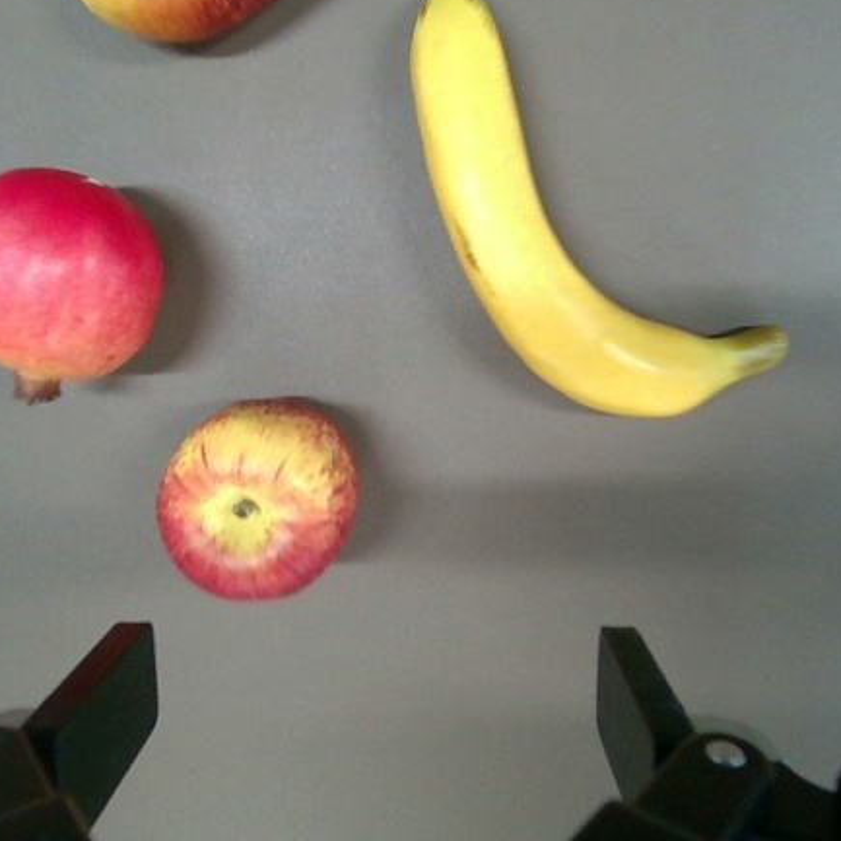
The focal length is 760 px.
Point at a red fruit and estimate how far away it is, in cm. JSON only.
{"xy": [53, 263], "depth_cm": 25.2}
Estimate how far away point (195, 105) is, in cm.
31.0
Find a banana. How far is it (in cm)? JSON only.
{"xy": [614, 360], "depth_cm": 27.3}
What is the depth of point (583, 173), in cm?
30.0
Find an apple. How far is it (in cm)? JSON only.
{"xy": [255, 505], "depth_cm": 26.6}
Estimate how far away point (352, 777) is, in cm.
34.5
